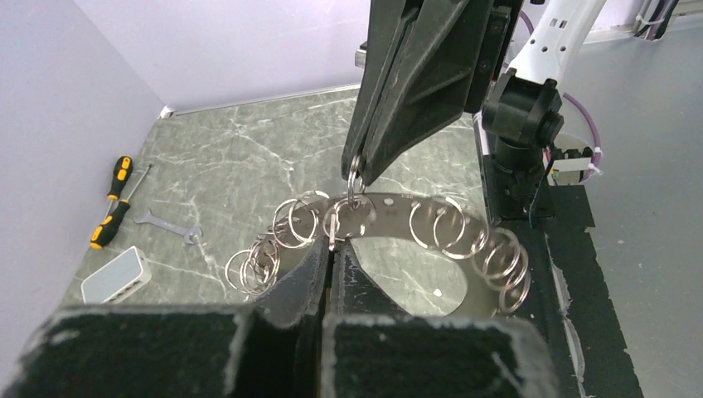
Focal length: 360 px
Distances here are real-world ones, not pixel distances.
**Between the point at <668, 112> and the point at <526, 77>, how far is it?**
~27.9 cm.

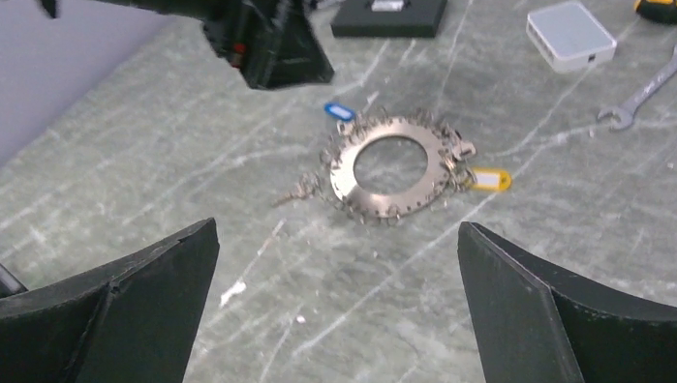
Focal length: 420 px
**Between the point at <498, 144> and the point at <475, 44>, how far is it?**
~18.2 cm.

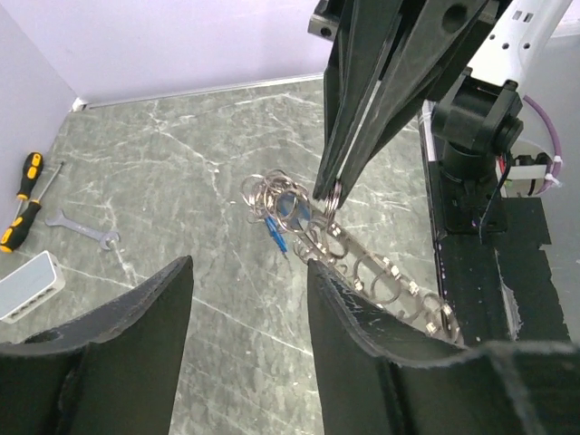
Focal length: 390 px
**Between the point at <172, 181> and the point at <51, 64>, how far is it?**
~41.7 cm.

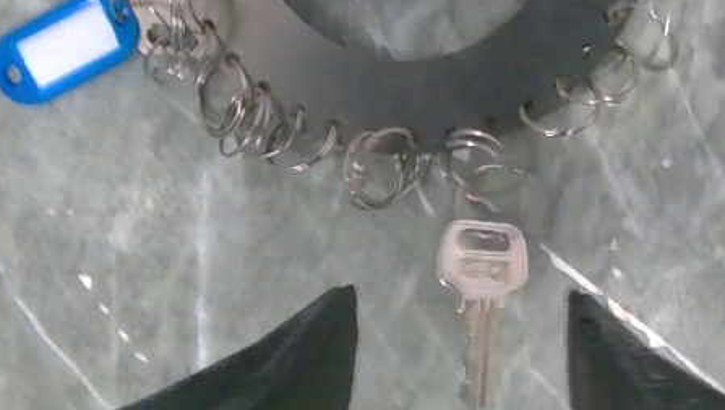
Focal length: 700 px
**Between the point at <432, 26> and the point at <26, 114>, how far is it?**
~12.8 cm.

